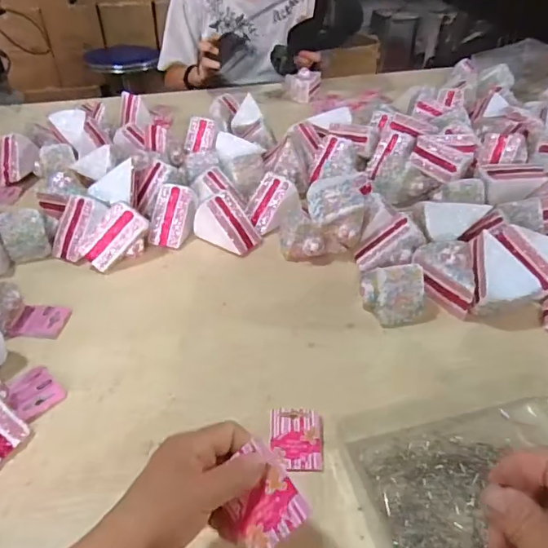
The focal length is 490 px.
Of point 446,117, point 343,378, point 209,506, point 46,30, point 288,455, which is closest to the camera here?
point 209,506

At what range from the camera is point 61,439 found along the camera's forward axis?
0.441 meters

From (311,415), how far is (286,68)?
89.0 cm

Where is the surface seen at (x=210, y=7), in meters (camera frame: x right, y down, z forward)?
(-0.156, -0.659, 1.207)

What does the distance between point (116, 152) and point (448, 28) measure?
112.4 cm

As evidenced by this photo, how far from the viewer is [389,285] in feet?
1.785

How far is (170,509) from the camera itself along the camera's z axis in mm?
279

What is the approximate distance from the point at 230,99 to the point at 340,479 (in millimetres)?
773

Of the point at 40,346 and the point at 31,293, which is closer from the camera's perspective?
the point at 40,346

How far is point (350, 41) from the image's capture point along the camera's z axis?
238.2 centimetres

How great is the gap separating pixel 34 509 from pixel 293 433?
22.1 centimetres

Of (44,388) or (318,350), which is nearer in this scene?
(44,388)

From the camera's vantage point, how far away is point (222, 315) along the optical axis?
57.3 cm

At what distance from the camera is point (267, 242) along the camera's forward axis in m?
0.684

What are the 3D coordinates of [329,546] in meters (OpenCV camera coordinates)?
(0.042, 0.210, 0.375)

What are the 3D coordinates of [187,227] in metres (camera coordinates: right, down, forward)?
(-0.120, -0.064, 0.678)

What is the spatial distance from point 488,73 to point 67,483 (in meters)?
1.122

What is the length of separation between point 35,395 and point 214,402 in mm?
173

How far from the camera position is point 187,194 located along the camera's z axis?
682mm

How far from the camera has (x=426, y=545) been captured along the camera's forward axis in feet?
1.231

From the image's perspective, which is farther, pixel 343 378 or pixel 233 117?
pixel 233 117

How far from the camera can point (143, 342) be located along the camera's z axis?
541 mm

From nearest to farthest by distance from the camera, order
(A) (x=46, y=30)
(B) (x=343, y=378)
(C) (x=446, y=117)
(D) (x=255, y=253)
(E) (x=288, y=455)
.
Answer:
(E) (x=288, y=455) < (B) (x=343, y=378) < (D) (x=255, y=253) < (C) (x=446, y=117) < (A) (x=46, y=30)
